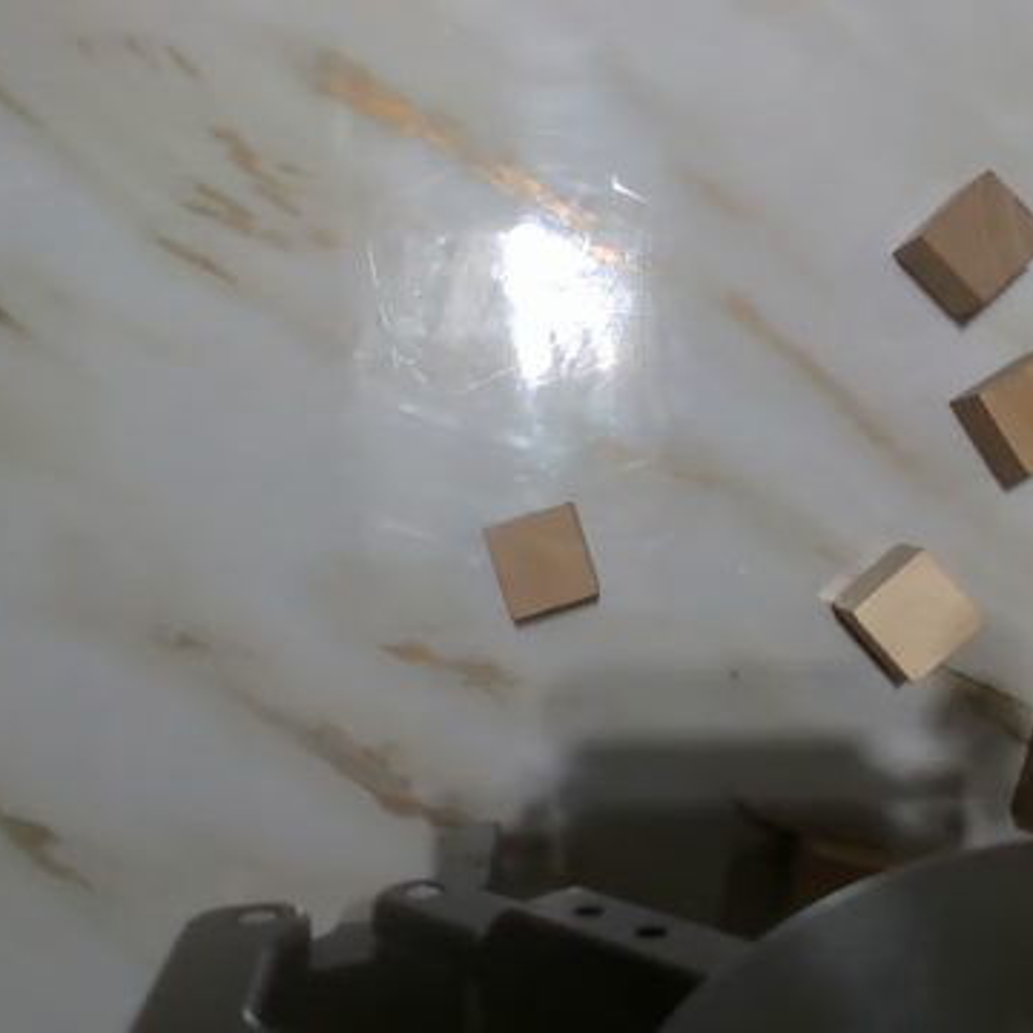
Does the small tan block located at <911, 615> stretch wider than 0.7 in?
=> yep
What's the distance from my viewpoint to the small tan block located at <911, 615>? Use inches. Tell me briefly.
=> That's 15.6 in.
